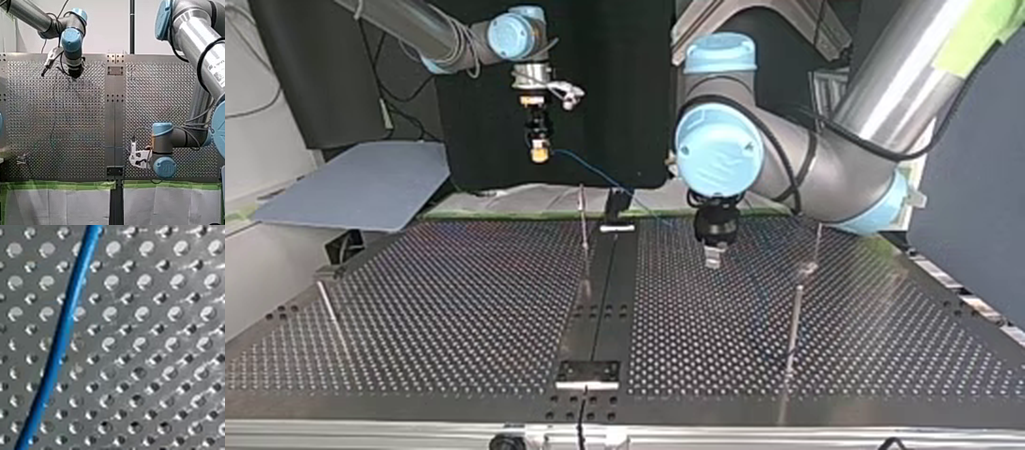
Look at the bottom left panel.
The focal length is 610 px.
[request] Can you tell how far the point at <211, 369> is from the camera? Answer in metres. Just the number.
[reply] 0.414
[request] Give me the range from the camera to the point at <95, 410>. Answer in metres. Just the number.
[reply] 0.417
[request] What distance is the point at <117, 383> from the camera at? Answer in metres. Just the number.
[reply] 0.412
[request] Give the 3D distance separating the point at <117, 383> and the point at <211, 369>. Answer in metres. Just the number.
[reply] 0.061
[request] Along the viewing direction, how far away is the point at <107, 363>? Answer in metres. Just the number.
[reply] 0.407
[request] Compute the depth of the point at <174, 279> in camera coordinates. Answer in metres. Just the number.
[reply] 0.393
